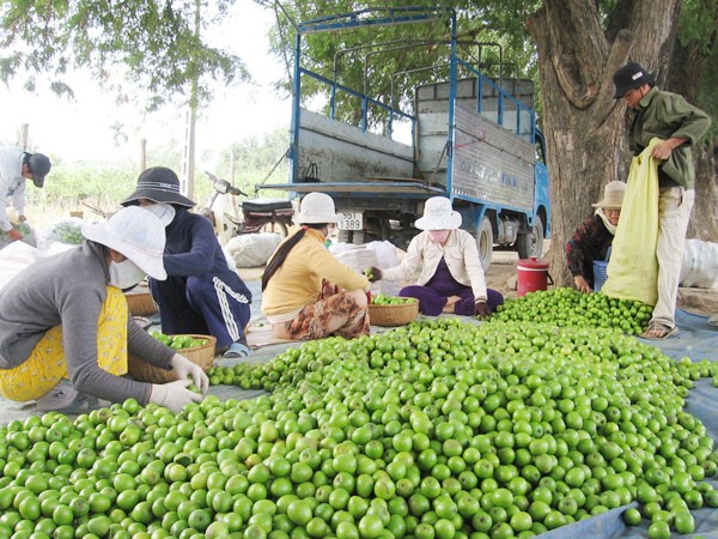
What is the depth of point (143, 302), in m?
5.625
